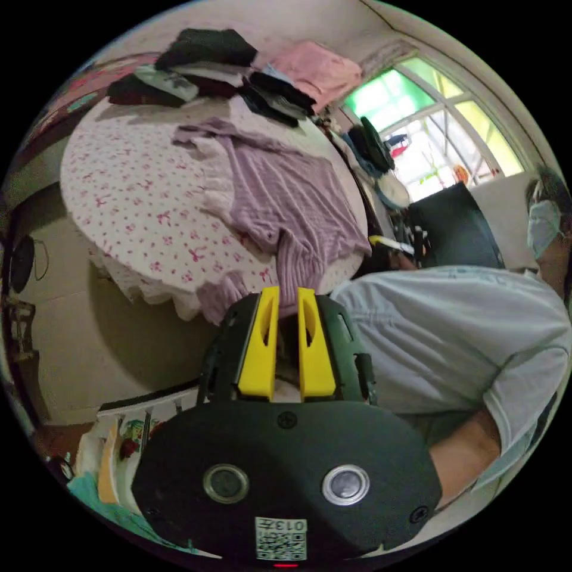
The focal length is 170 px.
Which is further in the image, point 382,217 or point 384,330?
point 382,217

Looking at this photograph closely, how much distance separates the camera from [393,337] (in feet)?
0.95

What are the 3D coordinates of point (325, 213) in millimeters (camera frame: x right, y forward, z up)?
(132, 552, 275)

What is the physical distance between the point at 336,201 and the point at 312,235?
0.30 meters

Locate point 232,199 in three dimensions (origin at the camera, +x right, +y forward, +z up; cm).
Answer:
(-12.1, 32.4, 19.9)

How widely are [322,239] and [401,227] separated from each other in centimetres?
100.9

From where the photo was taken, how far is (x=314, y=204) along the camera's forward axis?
0.52 meters

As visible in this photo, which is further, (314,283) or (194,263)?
(314,283)

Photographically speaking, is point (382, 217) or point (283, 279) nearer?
point (283, 279)

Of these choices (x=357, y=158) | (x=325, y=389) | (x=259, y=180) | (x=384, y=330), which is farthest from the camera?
(x=357, y=158)

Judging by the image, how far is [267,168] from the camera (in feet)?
1.38

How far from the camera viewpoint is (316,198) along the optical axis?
53.5 centimetres

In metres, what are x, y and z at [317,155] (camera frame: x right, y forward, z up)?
(0.147, 0.674, 0.677)

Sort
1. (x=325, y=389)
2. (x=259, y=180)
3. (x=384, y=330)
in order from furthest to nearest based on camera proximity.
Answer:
(x=259, y=180) → (x=384, y=330) → (x=325, y=389)

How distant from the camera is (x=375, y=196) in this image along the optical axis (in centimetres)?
106.2

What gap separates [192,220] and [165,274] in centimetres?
11.9

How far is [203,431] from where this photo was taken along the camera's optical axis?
0.04m

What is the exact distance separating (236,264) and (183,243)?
0.11 meters

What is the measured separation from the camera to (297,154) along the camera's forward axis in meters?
0.55

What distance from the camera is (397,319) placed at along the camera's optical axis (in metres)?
0.30

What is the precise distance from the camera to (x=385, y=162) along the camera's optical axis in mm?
860

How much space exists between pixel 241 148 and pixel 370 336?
59.7 cm

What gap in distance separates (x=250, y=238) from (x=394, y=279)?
0.37 m
